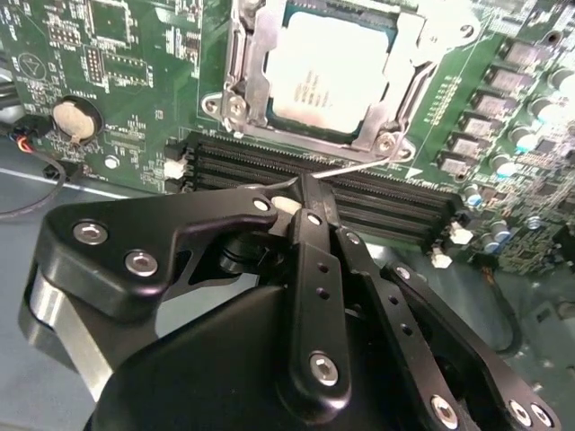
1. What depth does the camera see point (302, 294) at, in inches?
About 3.1 in.
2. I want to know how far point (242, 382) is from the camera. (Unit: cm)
About 6.1 cm.
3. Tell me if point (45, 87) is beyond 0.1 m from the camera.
Yes.
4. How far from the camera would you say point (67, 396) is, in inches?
About 4.9 in.
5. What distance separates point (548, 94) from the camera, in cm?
About 14.7 cm.
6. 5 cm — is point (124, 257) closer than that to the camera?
No.
